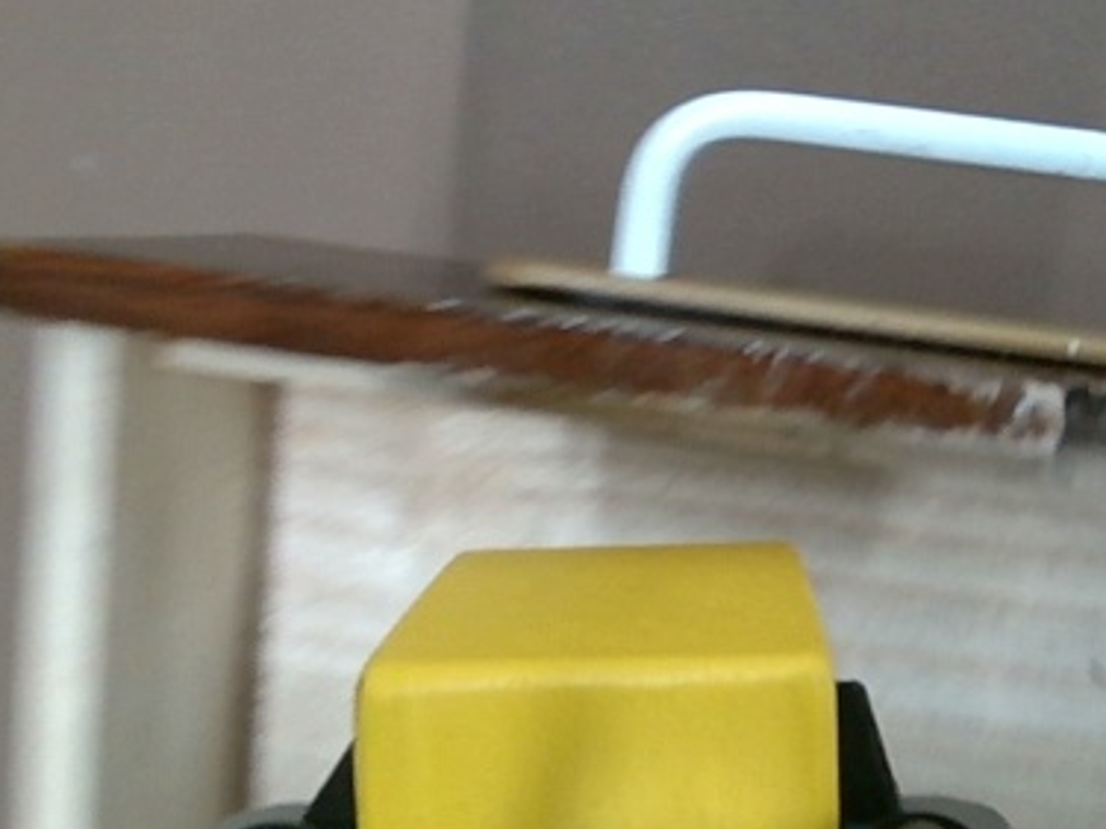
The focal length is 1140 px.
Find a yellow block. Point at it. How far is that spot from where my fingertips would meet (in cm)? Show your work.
Where the fingertips would meet: at (623, 736), depth ≈ 16.4 cm
Yellow block: at (595, 727), depth ≈ 11.1 cm
Ahead = object depth − fingertip depth = 11.1 − 16.4 = -5.3 cm
Right of the fingertips ≈ 0.1 cm
Down from the fingertips ≈ -2.0 cm
Distance = √(ahead² + right² + down²) = √((-5.3)² + 0.1² + (-2.0)²) = 5.7 cm
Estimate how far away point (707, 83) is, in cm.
31.4
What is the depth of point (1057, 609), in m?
0.21
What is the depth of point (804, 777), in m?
0.11
